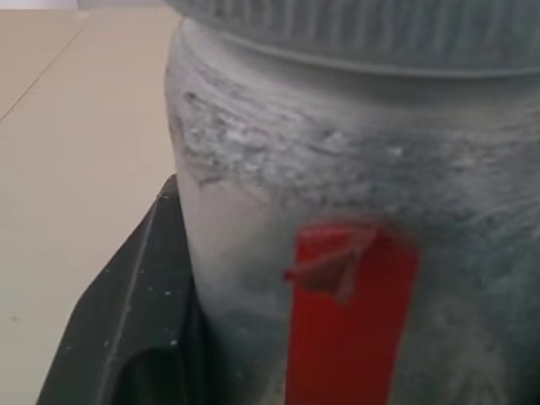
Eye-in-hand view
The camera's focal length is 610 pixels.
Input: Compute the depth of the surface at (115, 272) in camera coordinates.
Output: approximately 68 mm
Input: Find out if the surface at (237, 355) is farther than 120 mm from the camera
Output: no
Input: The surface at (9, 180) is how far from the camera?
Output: approximately 385 mm
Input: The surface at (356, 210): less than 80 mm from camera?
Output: yes
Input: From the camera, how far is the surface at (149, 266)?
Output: approximately 68 mm
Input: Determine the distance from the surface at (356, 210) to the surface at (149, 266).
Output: approximately 26 mm
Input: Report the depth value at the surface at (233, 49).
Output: approximately 55 mm
